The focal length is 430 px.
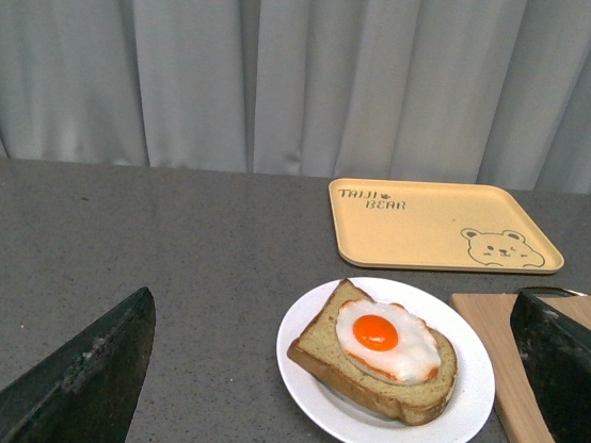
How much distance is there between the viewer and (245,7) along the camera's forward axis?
0.621 m

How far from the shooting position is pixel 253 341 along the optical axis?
17.02 inches

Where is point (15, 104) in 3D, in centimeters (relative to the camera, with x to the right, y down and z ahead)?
(-47.2, -19.7, 70.7)

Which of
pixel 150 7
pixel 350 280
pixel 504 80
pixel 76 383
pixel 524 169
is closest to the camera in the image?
pixel 76 383

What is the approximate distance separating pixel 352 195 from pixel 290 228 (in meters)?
0.147

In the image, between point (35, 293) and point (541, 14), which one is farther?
point (541, 14)

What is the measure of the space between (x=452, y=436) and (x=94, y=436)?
0.332 m

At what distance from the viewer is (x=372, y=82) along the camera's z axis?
2.142 feet

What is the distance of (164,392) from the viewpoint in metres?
0.376

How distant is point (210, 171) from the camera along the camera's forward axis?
2.473 feet

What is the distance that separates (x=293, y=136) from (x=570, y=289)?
45.5cm

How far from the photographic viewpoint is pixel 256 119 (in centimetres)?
69.6

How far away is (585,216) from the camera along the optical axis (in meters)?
0.707

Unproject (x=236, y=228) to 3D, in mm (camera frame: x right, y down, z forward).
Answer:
(-84, 10, 607)

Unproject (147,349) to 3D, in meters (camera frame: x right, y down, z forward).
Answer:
(-0.033, 0.029, 0.094)

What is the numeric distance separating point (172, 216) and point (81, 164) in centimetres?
25.6

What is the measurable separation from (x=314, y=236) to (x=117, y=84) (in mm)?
402

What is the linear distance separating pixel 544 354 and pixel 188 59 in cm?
66.1

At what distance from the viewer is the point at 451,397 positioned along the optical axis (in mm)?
366

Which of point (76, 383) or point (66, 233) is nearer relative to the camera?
point (76, 383)

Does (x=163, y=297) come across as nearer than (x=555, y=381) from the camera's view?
No

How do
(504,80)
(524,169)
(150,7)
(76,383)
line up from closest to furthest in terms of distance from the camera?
(76,383) < (150,7) < (504,80) < (524,169)

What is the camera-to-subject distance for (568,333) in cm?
8.1
